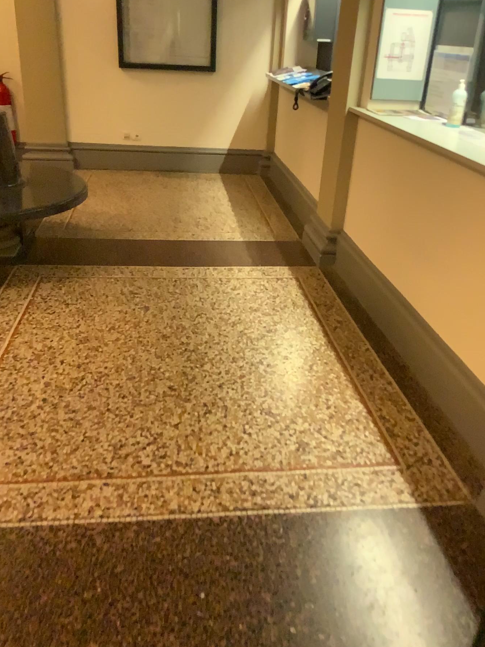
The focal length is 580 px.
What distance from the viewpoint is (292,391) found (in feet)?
8.19

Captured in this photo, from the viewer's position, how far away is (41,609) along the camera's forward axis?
4.94 ft

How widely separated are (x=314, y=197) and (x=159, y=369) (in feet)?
8.59

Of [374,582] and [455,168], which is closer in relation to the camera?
[374,582]

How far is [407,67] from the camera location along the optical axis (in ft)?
10.6

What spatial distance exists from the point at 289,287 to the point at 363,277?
0.45 metres

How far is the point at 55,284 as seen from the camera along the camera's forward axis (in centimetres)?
338

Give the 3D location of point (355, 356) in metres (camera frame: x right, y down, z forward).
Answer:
(0.54, 0.16, 2.78)

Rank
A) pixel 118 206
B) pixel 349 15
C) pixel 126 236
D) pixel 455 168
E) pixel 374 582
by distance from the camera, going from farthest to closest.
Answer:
pixel 118 206
pixel 126 236
pixel 349 15
pixel 455 168
pixel 374 582

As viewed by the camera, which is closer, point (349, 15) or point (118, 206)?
point (349, 15)

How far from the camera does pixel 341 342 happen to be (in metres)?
2.89

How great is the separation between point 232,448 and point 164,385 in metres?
0.50

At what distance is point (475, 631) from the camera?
147cm

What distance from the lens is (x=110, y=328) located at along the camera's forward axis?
2924 mm

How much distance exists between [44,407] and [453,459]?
1586 mm

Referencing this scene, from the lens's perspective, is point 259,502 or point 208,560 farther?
point 259,502

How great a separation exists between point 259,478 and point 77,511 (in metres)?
0.61

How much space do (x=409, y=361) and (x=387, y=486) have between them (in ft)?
2.71

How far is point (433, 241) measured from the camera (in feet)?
8.41

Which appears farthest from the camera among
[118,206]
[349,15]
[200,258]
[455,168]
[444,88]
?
[118,206]

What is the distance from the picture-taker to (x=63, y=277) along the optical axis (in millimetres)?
3494

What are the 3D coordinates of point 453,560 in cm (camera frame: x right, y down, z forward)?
(62, 70, 171)

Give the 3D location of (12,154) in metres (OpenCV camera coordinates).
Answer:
(-1.39, -1.02, 3.43)
